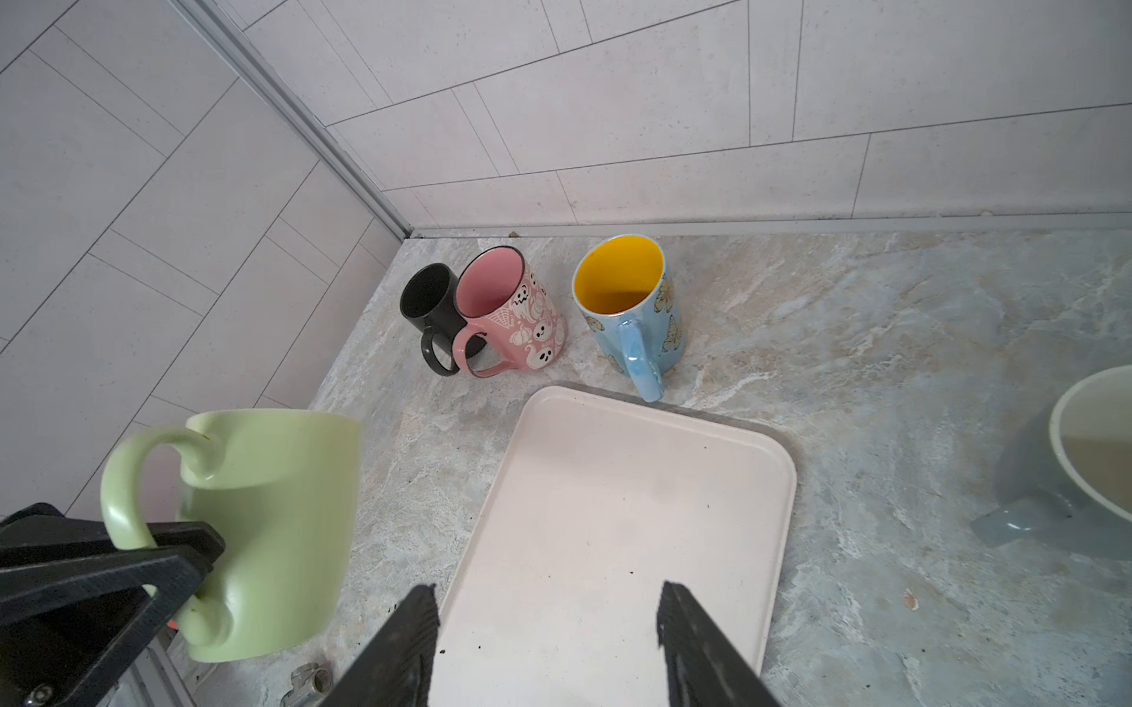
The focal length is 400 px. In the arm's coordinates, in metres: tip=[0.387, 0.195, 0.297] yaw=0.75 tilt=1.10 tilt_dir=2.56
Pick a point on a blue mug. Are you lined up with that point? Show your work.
Blue mug: at (622, 283)
Where the gripper would land, going straight down: (695, 640)
Error right in the image ~ -0.001 m
Error up in the image ~ 0.279 m
Image right, in the arm's axes = (cos(yaw), sin(yaw)) = (cos(0.75), sin(0.75)) = (0.732, 0.682)
Image up, in the arm's axes = (-sin(yaw), cos(yaw)) = (-0.682, 0.732)
Move = error right * image right + error up * image up = -0.001 * (0.732, 0.682) + 0.279 * (-0.682, 0.732) = (-0.191, 0.204) m
Goal = tip + move = (0.387, 0.195) + (-0.191, 0.204) = (0.196, 0.399) m
Length of the move = sqrt((-0.191)**2 + 0.204**2) = 0.279 m
Lined up (within 0.02 m)? 0.279 >= 0.02, so no
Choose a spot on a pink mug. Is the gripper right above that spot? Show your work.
Pink mug: at (509, 322)
Where the gripper would land, going straight down: (695, 640)
Error right in the image ~ -0.117 m
Error up in the image ~ 0.260 m
Image right, in the arm's axes = (cos(yaw), sin(yaw)) = (cos(0.75), sin(0.75)) = (0.732, 0.682)
Image up, in the arm's axes = (-sin(yaw), cos(yaw)) = (-0.682, 0.732)
Move = error right * image right + error up * image up = -0.117 * (0.732, 0.682) + 0.260 * (-0.682, 0.732) = (-0.263, 0.111) m
Goal = tip + move = (0.387, 0.195) + (-0.263, 0.111) = (0.124, 0.306) m
Length of the move = sqrt((-0.263)**2 + 0.111**2) = 0.285 m
Lined up (within 0.02 m)? 0.285 >= 0.02, so no
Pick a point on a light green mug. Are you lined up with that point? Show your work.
Light green mug: at (269, 465)
Where the gripper would land, going straight down: (695, 640)
Error right in the image ~ -0.139 m
Error up in the image ~ 0.060 m
Image right, in the arm's axes = (cos(yaw), sin(yaw)) = (cos(0.75), sin(0.75)) = (0.732, 0.682)
Image up, in the arm's axes = (-sin(yaw), cos(yaw)) = (-0.682, 0.732)
Move = error right * image right + error up * image up = -0.139 * (0.732, 0.682) + 0.060 * (-0.682, 0.732) = (-0.143, -0.051) m
Goal = tip + move = (0.387, 0.195) + (-0.143, -0.051) = (0.244, 0.144) m
Length of the move = sqrt((-0.143)**2 + (-0.051)**2) = 0.152 m
Lined up (within 0.02 m)? 0.152 >= 0.02, so no
